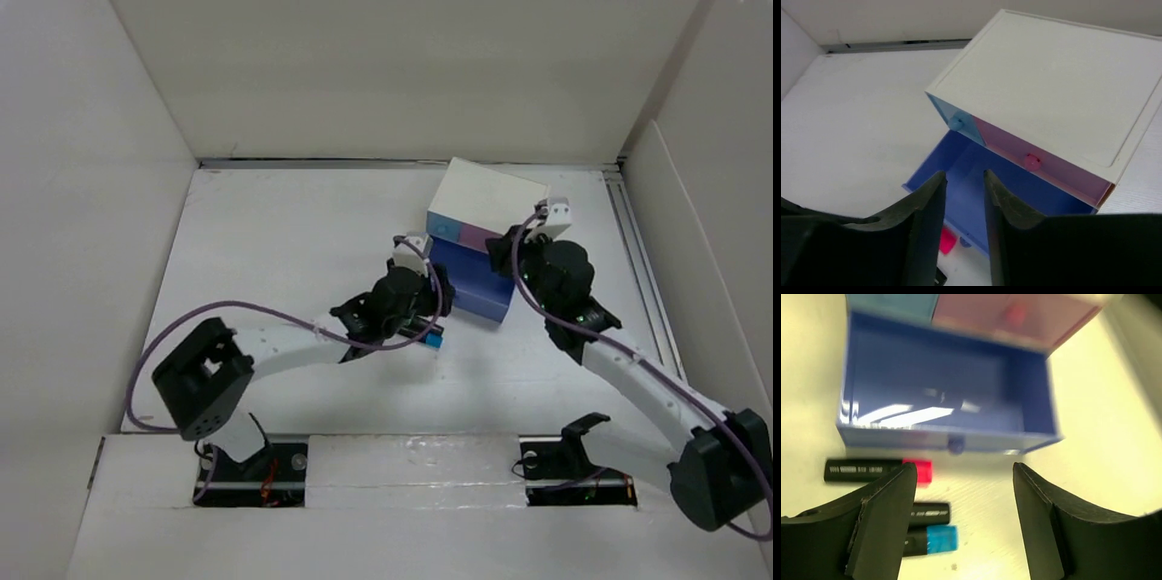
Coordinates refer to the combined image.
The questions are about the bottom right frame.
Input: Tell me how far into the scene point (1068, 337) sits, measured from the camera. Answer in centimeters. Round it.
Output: 28
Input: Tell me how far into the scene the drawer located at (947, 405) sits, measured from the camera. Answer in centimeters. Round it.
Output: 31
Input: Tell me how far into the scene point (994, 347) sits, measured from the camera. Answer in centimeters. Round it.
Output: 35
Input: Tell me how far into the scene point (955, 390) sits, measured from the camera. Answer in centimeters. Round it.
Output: 33
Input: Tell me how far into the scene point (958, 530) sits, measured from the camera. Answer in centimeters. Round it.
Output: 28
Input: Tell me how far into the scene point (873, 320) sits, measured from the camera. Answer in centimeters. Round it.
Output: 25
